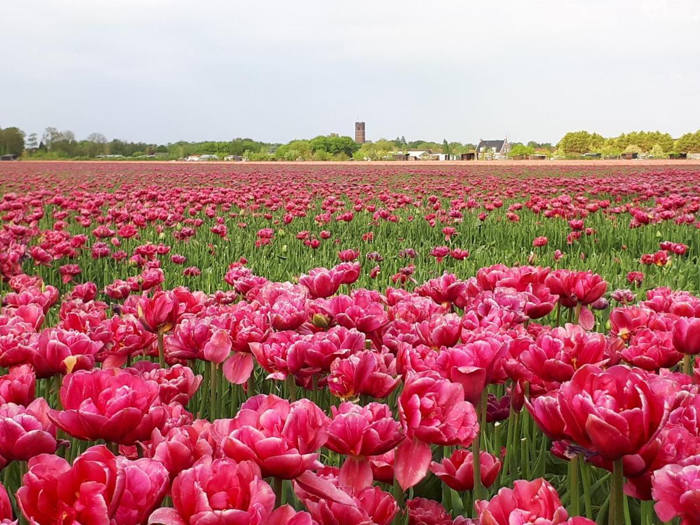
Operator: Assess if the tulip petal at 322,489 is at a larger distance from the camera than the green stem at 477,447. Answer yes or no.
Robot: No.
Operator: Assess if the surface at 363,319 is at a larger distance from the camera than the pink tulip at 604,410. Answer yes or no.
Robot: Yes.
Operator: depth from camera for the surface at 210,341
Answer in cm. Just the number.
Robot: 100.0
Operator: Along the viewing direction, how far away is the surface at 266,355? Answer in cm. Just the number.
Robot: 96.1
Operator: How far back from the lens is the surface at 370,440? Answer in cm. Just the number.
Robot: 73.7
